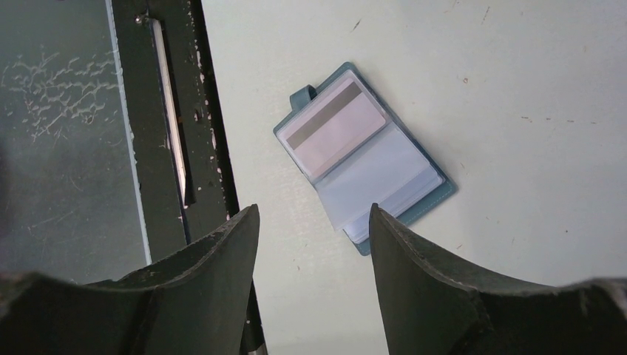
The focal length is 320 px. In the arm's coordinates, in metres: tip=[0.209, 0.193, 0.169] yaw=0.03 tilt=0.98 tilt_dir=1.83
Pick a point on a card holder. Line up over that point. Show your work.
Card holder: pixel (362, 160)
Spot straight below the gripper: (369, 203)
Gap right in the image ≈ -0.004 m
Gap up in the image ≈ 0.039 m
Image right, in the arm's axes = (cos(yaw), sin(yaw)) = (cos(0.03), sin(0.03)) = (1.000, 0.030)
Image up, in the arm's axes = (-sin(yaw), cos(yaw)) = (-0.030, 1.000)
Move = gap right × image right + gap up × image up = -0.004 × (1.000, 0.030) + 0.039 × (-0.030, 1.000) = (-0.005, 0.039) m
New position = tip + move = (0.209, 0.193) + (-0.005, 0.039) = (0.204, 0.232) m
Distance to move = √((-0.005)² + 0.039²) = 0.039 m
Lined up already (within 0.02 m)? 0.039 ≥ 0.02, so no
